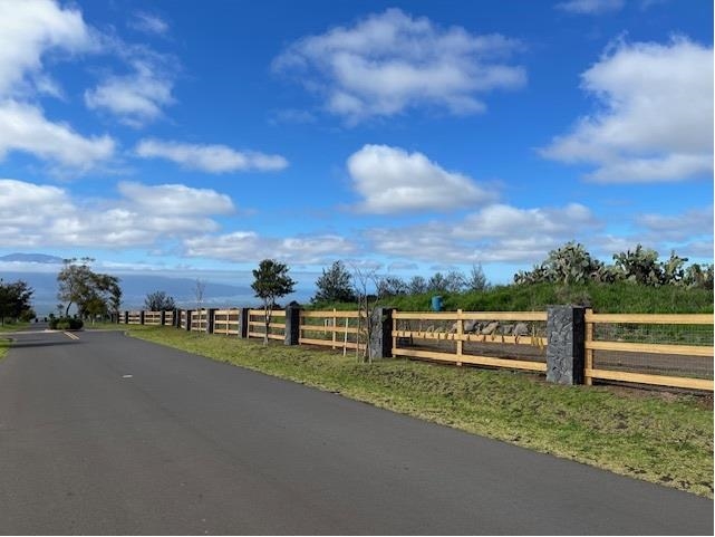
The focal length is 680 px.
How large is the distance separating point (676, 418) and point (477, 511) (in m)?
5.19

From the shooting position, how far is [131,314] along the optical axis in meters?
65.4

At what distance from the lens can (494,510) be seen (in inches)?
214

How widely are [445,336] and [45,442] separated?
10333 millimetres

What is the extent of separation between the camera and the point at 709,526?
504 centimetres

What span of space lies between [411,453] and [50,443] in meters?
4.16

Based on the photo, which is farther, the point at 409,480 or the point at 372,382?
the point at 372,382

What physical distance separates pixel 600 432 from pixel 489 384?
4.33 metres

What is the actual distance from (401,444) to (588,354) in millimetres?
5963

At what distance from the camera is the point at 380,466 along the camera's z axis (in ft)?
22.4

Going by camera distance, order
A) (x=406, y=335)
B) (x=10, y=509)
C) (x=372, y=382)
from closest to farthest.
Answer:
1. (x=10, y=509)
2. (x=372, y=382)
3. (x=406, y=335)

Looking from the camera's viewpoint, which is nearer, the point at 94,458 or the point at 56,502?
the point at 56,502

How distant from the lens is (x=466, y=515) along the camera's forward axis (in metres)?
5.30

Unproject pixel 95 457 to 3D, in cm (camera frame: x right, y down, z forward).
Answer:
(-276, 198, 715)

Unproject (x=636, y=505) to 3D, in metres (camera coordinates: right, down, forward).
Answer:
(2.29, 1.94, 5.57)

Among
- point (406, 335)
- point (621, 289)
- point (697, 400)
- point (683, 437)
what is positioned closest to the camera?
point (683, 437)

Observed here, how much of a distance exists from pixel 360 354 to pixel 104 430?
37.8 feet

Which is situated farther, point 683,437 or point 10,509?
point 683,437

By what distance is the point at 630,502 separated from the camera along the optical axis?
5.63 meters

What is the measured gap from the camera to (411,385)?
45.1 feet

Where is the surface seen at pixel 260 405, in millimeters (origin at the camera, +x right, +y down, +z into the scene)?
(-1532, 2166, 10727)

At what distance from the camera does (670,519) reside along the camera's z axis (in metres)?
5.21

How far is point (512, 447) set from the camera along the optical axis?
776cm
